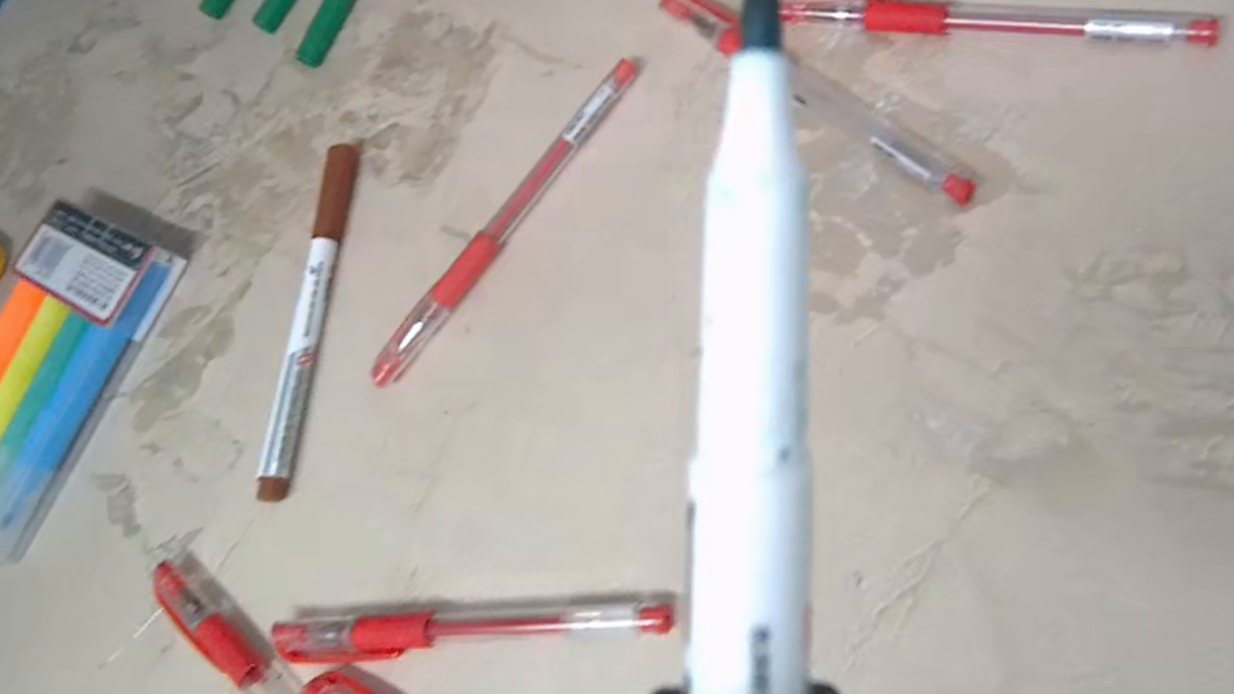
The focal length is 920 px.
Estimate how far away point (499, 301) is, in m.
0.354
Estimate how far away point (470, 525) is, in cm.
32.0
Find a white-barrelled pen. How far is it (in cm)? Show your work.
Position in the image: (750, 447)
Edges: (693, 507), (810, 511)
Apparent size = sqrt((810 - 693)^2 + (511 - 507)^2) = 117 px
Physical size: about 1.0 cm
Depth = focal length * physical size / apparent size = 920 * 1.0 / 117 = 7.9 cm
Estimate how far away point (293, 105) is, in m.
0.449
